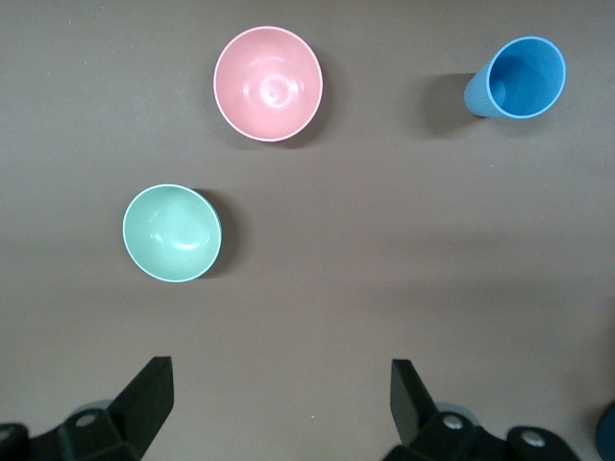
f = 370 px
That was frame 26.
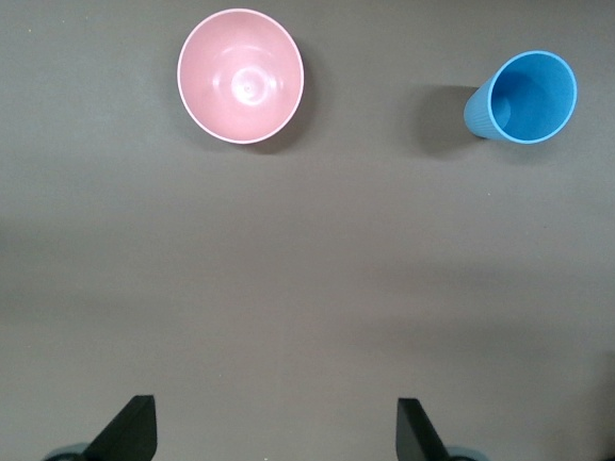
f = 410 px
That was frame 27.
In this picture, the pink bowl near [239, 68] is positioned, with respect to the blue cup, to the left.
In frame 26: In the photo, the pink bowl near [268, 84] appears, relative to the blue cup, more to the left.
